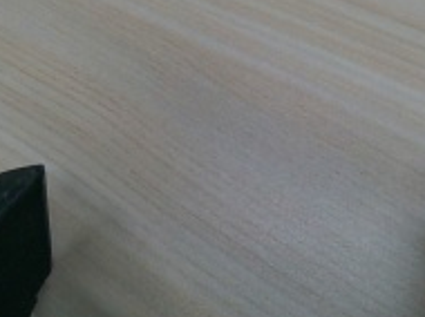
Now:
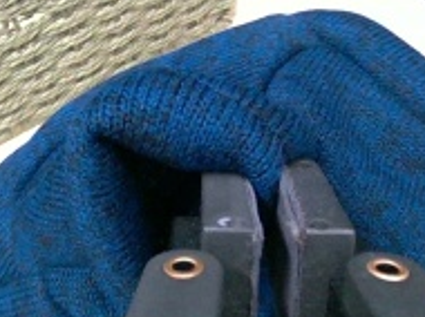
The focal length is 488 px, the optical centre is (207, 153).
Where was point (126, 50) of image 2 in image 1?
out of view
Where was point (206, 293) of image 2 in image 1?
moved
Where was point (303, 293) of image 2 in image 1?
moved
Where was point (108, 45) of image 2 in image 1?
out of view
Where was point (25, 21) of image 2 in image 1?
out of view
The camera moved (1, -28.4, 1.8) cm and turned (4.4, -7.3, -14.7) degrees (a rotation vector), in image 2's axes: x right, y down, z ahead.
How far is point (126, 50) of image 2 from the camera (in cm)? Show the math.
Same point in image 1: out of view, so can't triangulate
Depth ≈ 29.5 cm
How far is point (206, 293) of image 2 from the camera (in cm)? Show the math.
Same point in image 1: it moved, so can't triangulate
Depth ≈ 6.5 cm
